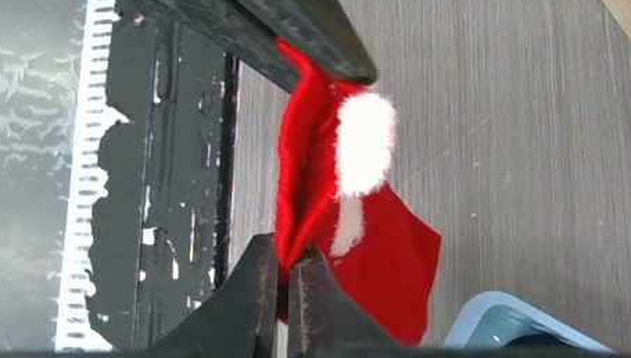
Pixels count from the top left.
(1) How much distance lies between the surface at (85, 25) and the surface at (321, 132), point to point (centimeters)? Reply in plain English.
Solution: The estimated distance from the surface at (321, 132) to the surface at (85, 25) is 41.9 cm.
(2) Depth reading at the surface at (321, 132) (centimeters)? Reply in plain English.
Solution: In this image, the depth of the surface at (321, 132) is roughly 14.0 cm.
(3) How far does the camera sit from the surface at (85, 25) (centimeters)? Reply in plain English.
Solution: The estimated depth of the surface at (85, 25) from the camera is 49.2 cm.
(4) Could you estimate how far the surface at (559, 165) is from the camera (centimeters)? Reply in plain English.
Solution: From where the picture was taken, the surface at (559, 165) is about 39.9 cm away.
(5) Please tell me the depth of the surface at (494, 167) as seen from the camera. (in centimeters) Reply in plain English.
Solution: Along the camera's viewing axis, the surface at (494, 167) is 40.7 cm out.
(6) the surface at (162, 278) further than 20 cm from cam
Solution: Yes.
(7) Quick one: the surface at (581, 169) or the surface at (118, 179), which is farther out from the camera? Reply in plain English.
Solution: Out of the surface at (118, 179) and the surface at (581, 169), the one further from the camera is the surface at (118, 179).
